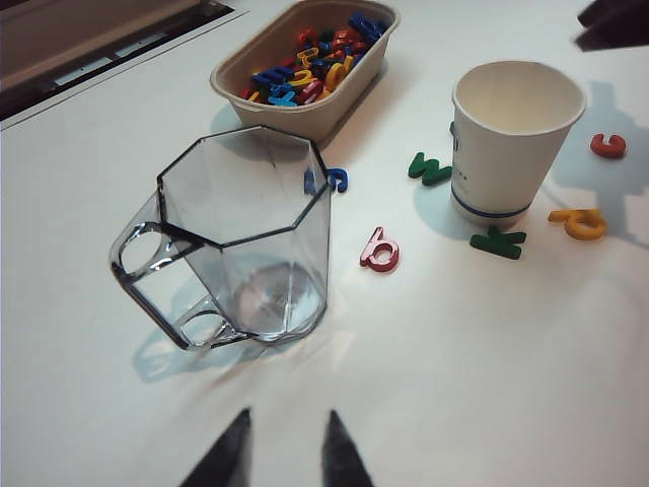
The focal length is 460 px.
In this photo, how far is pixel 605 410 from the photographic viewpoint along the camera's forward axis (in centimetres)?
23.3

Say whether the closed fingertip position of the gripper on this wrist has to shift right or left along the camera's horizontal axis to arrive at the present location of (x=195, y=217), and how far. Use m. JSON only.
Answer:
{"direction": "left", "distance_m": 0.062}

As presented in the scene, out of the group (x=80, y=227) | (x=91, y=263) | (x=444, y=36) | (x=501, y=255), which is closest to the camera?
(x=501, y=255)

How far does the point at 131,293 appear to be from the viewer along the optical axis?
201 millimetres

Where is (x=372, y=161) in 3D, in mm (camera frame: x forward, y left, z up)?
(367, -32, 66)

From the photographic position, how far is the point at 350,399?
24.6cm

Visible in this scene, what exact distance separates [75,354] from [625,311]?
32.3 cm

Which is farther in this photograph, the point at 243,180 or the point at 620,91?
the point at 620,91

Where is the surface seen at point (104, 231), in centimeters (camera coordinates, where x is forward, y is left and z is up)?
(33.8, 16.6, 0.9)

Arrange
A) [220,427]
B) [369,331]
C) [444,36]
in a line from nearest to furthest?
[220,427] < [369,331] < [444,36]

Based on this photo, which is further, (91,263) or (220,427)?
(91,263)

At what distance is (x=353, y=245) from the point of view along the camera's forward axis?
31.4 centimetres

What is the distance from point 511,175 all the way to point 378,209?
0.314ft

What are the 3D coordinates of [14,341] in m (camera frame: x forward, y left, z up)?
(0.284, 0.196, -0.059)

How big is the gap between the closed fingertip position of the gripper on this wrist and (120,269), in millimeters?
133

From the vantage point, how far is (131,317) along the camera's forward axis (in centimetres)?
29.0

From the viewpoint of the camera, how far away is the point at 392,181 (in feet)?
1.15

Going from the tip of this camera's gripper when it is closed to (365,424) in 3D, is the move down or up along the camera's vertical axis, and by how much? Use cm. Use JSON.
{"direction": "down", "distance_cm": 5.5}

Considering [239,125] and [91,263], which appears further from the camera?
[239,125]

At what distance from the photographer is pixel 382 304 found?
28.2cm

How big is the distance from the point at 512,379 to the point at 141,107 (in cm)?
39.4

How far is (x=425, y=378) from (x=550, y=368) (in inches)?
2.64

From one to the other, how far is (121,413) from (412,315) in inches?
6.74

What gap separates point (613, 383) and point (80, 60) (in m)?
0.57

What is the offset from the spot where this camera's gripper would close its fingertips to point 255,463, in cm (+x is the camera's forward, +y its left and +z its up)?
(13.5, 3.0, -7.1)

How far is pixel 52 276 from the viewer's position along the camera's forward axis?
31.5cm

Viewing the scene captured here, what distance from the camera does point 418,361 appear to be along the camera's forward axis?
0.26 metres
